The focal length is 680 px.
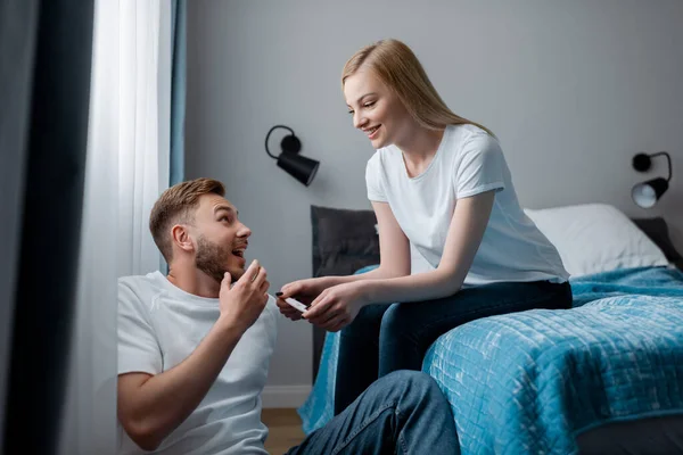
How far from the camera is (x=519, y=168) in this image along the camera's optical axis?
3.34m

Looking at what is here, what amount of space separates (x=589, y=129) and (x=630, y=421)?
8.41ft

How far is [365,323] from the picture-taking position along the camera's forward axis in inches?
62.6

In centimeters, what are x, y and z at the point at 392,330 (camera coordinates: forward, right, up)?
(147, 11, -22)

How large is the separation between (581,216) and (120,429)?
2416 millimetres

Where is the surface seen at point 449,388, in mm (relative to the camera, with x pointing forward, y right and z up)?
(1355, 214, -320)

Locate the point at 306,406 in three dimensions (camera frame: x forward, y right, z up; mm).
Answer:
(2744, -140, -722)

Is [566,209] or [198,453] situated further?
[566,209]

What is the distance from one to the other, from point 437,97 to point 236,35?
5.20ft

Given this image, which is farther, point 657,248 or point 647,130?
point 647,130

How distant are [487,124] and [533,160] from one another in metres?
0.29

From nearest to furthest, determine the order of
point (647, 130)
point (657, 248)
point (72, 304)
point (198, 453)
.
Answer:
point (72, 304) → point (198, 453) → point (657, 248) → point (647, 130)

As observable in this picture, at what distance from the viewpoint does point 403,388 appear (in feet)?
3.98

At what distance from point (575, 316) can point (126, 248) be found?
92 cm

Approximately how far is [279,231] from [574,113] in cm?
159

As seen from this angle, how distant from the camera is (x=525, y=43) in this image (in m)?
3.35

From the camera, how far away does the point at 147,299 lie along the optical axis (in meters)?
1.28

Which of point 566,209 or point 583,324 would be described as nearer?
point 583,324

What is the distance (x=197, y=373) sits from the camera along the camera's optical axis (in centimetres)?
106

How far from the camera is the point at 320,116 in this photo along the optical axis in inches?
123

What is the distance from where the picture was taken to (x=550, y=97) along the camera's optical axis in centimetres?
337

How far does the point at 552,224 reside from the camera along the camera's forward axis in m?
3.00

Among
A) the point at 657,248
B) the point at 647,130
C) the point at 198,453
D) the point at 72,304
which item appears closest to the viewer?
the point at 72,304
